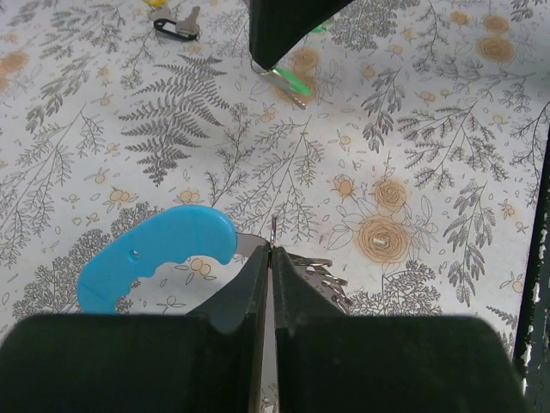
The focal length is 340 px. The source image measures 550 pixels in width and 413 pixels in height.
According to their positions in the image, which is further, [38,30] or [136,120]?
[38,30]

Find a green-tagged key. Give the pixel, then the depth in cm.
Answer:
(290, 83), 33.1 cm

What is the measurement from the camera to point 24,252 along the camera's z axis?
260 millimetres

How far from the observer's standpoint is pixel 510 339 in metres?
0.230

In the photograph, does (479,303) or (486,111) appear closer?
(479,303)

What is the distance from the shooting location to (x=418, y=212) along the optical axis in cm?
27.1

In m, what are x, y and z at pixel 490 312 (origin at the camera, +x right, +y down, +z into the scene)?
(0.153, 0.073, 0.237)

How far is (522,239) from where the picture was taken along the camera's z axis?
0.261 meters

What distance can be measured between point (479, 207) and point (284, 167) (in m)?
0.165

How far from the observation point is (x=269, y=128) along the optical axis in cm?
30.8

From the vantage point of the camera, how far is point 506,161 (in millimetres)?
291

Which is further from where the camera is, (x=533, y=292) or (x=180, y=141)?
(x=180, y=141)

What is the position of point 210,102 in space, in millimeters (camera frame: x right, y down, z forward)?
(-64, -104, 321)

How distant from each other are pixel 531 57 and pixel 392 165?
211 mm

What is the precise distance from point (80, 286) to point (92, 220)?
98 mm

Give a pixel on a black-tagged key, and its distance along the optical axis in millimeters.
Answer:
[180,27], 360 millimeters

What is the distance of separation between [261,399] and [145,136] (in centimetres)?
23.8

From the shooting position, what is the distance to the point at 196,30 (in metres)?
0.360

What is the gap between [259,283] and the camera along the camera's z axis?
10.1cm
